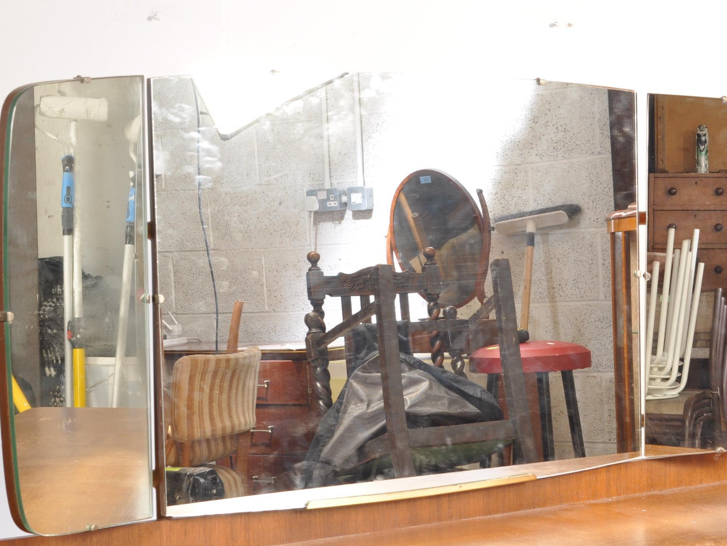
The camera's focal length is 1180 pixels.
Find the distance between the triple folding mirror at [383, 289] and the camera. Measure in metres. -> About 1.51 m.
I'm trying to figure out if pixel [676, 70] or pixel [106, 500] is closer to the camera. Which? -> It's pixel [106, 500].
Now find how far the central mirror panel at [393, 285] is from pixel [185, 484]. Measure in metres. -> Roughly 0.36 m.
